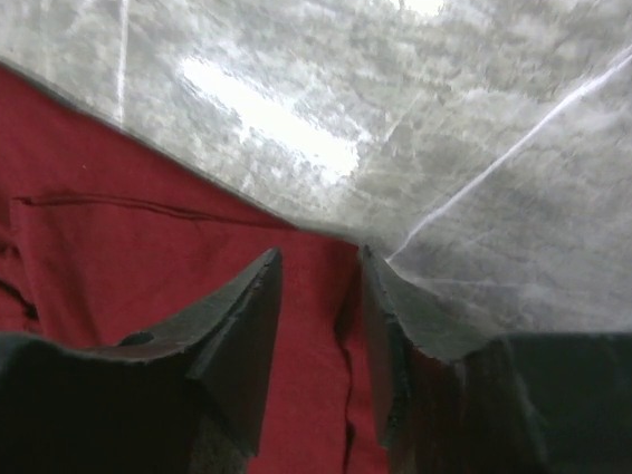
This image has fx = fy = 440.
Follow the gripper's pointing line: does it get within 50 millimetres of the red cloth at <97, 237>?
no
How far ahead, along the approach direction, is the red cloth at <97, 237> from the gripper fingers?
Looks like 3.9 centimetres.
